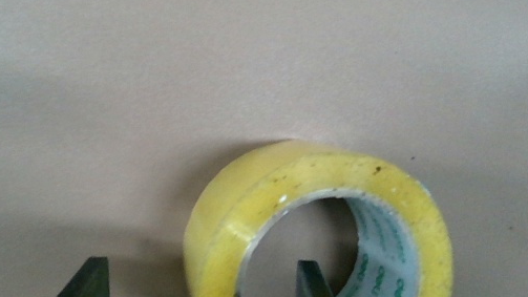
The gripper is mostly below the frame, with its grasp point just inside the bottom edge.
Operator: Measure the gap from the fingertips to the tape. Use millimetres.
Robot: 87 millimetres
